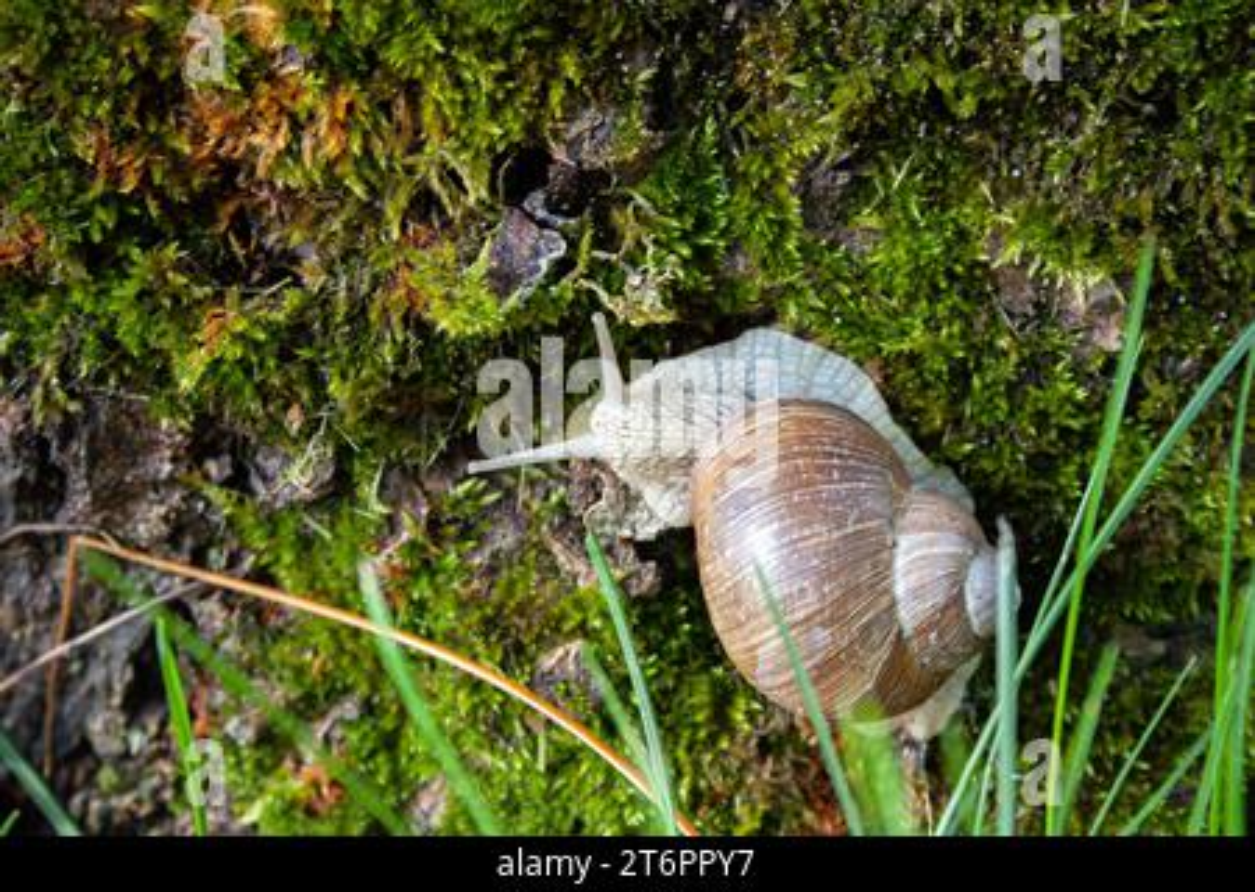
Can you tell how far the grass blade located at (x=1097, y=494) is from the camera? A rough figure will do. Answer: 8 in.
